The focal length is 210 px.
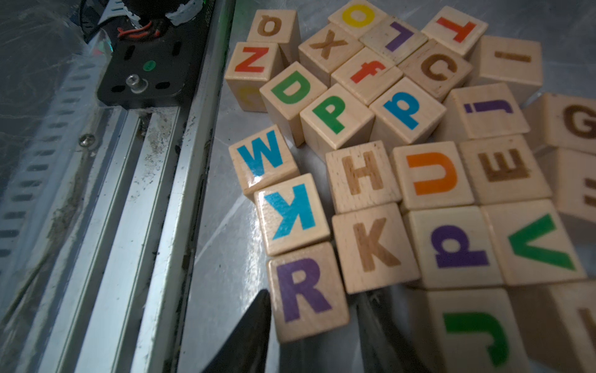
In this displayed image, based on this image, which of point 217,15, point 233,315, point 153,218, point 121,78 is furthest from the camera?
point 217,15

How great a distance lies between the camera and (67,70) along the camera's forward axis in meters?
0.176

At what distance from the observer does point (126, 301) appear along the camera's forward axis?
0.113 metres

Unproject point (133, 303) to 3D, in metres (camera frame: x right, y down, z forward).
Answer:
(-0.094, 0.061, 0.113)

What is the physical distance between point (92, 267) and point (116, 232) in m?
0.020

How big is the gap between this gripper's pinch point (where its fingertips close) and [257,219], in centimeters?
5.1

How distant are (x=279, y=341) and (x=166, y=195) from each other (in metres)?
0.111

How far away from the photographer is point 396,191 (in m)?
0.094

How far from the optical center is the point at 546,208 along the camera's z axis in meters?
0.087

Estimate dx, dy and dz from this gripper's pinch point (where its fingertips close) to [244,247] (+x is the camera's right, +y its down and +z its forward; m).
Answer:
(-0.036, -0.016, 0.024)

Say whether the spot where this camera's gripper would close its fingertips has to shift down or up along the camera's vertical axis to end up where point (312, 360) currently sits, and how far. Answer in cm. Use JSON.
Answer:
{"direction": "down", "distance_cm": 2.8}

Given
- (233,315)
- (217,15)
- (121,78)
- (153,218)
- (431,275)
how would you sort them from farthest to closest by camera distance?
(217,15) > (121,78) > (153,218) > (233,315) > (431,275)

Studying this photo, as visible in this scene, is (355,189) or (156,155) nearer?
(355,189)

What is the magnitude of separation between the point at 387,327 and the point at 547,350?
7.0cm

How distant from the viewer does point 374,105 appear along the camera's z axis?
11.2 cm

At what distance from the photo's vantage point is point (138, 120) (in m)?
0.155

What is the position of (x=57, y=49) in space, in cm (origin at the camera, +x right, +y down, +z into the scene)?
(-21.4, -10.6, 17.9)

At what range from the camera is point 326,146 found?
0.110m

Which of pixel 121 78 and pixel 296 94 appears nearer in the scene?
pixel 296 94

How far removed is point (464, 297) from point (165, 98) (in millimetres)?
201

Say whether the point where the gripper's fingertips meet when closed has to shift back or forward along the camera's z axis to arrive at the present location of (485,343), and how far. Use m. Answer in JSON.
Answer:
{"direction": "back", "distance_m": 0.022}

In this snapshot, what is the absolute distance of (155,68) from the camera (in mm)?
159

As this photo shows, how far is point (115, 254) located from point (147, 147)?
0.218 feet

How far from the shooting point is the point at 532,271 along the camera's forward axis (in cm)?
7.9

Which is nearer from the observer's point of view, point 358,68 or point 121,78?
point 358,68

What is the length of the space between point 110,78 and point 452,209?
0.240m

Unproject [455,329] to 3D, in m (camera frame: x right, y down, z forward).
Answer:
(0.053, 0.050, 0.075)
